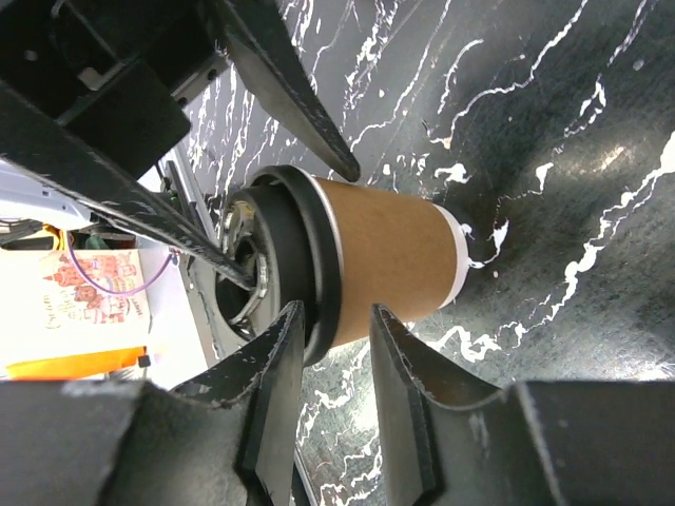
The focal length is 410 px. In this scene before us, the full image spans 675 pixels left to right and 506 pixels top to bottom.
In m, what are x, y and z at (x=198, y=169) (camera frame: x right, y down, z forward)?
(-0.203, -0.126, 0.587)

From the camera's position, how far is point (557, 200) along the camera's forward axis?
174 mm

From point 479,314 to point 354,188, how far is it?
0.091 meters

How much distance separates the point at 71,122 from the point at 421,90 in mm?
174

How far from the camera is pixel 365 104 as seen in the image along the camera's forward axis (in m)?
0.275

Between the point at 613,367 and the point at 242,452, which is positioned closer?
the point at 242,452

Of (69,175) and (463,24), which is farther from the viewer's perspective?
(463,24)

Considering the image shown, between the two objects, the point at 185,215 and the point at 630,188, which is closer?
the point at 630,188

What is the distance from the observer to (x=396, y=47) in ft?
0.817

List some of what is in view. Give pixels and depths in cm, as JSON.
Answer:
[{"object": "cup", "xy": [396, 248], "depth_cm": 17.5}]

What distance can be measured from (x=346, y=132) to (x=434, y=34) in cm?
9.1

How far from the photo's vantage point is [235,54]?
0.558ft

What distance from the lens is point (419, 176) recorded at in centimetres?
23.9

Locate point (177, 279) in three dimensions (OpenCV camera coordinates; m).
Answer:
(-0.278, 0.038, 0.699)

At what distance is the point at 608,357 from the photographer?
0.160 metres

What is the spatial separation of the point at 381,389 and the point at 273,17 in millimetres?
133

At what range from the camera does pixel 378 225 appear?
172mm

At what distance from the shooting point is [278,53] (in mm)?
152
